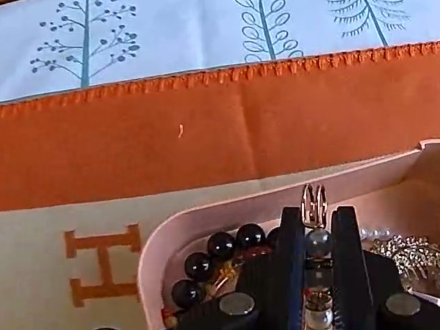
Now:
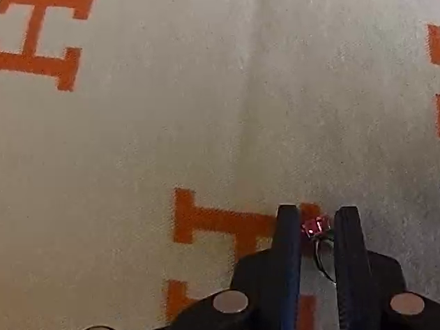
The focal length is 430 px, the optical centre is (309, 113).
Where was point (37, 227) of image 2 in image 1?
out of view
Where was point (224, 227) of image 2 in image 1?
out of view
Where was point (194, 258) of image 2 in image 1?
out of view
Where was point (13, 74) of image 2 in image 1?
out of view
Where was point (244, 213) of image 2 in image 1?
out of view
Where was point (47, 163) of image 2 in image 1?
out of view
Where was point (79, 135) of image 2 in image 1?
out of view
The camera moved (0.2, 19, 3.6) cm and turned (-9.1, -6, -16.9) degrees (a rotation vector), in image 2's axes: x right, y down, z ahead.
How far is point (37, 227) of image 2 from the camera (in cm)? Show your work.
Match in image 1: out of view, so can't triangulate
Depth ~ 11.6 cm
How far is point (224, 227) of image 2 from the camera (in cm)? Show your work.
Match in image 1: out of view, so can't triangulate
Depth ~ 12.6 cm
